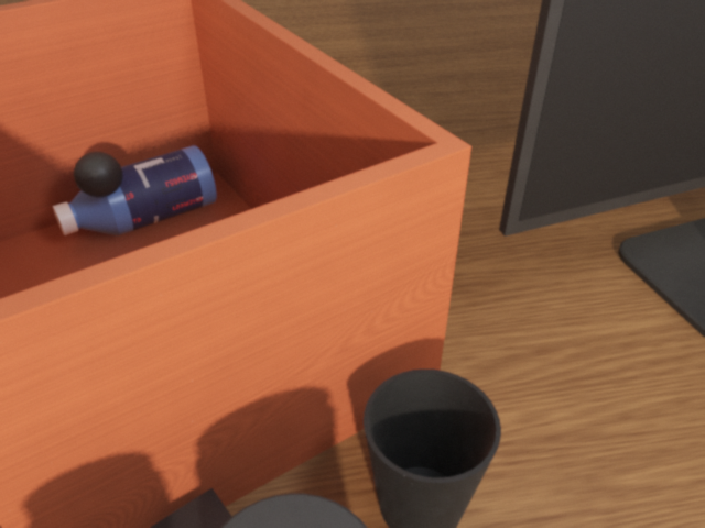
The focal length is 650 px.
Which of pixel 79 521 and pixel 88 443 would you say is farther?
pixel 79 521

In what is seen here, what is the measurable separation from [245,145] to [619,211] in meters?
0.406

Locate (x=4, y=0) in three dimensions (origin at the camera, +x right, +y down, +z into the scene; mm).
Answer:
(-646, -491, 1215)

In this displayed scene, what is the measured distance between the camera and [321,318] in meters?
0.391

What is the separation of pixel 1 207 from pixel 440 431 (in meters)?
0.480

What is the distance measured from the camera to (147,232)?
672 mm

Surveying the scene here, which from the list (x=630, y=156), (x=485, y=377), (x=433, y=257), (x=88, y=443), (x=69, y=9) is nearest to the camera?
(x=88, y=443)

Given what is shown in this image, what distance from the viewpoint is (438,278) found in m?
0.439

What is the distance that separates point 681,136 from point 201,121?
0.475m

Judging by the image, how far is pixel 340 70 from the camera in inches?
18.15

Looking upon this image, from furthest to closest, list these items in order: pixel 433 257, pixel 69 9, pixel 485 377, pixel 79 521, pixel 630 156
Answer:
pixel 69 9
pixel 485 377
pixel 630 156
pixel 433 257
pixel 79 521

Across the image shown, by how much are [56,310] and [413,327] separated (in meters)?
0.243

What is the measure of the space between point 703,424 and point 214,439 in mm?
366

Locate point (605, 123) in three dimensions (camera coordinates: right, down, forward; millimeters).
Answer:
(164, -91, 423)

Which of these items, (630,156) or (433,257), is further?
(630,156)

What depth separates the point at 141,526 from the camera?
40.3 centimetres

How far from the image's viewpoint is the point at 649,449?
1.577 feet

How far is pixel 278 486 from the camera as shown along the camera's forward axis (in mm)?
456

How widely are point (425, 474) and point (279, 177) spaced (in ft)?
0.977

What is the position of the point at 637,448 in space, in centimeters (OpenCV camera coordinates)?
(21.0, 13.6, 48.1)

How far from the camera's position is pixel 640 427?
1.626 feet

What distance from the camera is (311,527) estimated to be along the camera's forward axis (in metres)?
0.293
